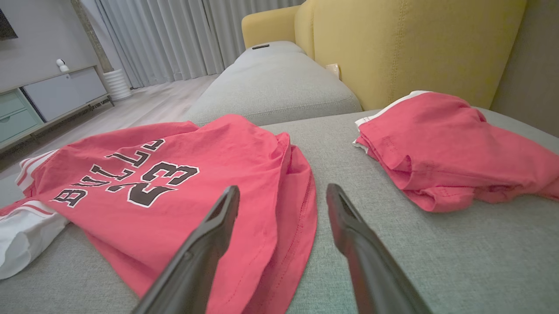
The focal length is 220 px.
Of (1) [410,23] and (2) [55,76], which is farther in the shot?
(2) [55,76]

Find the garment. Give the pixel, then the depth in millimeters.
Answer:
(245, 148), 285 millimeters

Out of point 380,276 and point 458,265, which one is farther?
point 458,265

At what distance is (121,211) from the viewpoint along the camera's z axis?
0.211 m

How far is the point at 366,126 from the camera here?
277 mm

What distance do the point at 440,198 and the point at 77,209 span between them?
0.342 metres

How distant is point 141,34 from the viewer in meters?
3.156

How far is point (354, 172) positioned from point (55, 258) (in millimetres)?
320

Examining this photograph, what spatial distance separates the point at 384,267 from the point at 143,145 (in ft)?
1.125

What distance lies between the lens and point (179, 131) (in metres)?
0.340

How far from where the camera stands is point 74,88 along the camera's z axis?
2115 millimetres

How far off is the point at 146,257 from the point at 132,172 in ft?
0.599

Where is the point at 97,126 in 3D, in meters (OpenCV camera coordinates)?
(-1.754, -0.458, 2.017)

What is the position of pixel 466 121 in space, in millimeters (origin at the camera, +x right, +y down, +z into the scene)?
(201, -56, 225)

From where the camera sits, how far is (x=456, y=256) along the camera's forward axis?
0.154 meters

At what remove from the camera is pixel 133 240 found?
0.580ft

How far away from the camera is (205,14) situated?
10.046 ft

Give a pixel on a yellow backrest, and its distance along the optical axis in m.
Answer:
(393, 43), 0.487 m
